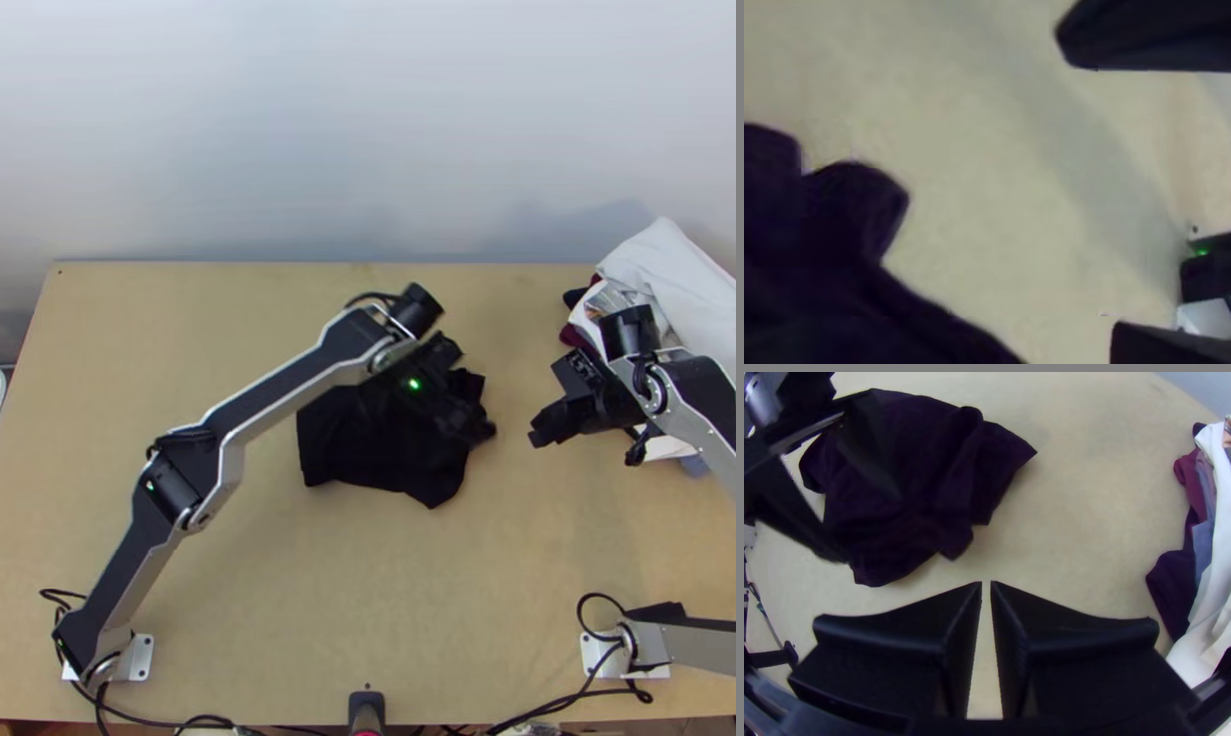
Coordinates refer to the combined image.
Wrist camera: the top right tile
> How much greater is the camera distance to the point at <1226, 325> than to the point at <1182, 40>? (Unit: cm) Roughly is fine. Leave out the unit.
23
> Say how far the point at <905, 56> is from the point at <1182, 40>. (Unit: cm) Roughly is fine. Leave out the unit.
16
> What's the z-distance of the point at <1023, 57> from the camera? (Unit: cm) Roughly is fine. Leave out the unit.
34
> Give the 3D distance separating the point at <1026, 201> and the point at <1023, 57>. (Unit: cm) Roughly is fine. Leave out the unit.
10
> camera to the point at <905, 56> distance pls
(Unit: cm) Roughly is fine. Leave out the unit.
27
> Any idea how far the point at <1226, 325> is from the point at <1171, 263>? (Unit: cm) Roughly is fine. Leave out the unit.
7
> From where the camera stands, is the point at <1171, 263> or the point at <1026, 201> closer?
point at <1026, 201>
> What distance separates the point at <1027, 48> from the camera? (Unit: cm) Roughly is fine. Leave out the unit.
34
